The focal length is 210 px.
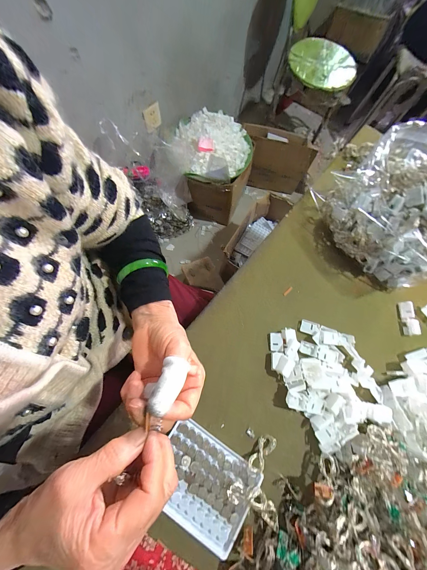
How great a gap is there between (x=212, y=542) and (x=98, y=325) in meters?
0.31

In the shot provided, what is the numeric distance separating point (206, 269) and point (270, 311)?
0.56m

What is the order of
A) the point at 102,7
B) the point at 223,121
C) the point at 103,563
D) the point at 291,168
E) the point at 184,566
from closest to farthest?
the point at 103,563, the point at 184,566, the point at 102,7, the point at 223,121, the point at 291,168

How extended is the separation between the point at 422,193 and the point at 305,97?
1.40 m

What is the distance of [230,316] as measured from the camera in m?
0.34

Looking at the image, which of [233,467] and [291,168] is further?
[291,168]

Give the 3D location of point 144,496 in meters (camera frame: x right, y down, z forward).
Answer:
(-0.049, 0.150, 0.152)

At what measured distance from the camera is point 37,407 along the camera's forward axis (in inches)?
8.94

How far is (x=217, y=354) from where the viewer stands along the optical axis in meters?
0.32

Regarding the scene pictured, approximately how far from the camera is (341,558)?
8.74 inches

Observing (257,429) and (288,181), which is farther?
(288,181)

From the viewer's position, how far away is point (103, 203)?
0.833ft

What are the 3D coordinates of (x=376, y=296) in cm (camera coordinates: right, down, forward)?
(29.2, 2.0, 37.4)

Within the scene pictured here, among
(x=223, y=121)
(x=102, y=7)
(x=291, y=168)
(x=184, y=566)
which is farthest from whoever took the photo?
(x=291, y=168)

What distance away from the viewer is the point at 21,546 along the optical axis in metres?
0.14

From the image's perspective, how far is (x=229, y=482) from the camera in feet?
0.87

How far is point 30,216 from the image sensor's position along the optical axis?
16.7cm

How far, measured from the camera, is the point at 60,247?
0.20 meters

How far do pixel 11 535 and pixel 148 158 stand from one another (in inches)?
41.59

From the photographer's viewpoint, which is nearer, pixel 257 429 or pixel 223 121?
pixel 257 429

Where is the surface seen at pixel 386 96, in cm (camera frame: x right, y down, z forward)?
(97.6, -106.5, 116.2)

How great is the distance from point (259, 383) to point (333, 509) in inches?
5.92
